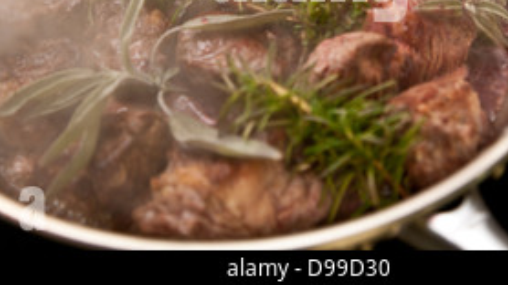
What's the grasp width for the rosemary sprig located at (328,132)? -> 3.7 cm.
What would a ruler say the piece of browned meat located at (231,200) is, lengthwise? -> 7.5 cm.
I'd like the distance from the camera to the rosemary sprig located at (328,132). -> 41.2 cm.
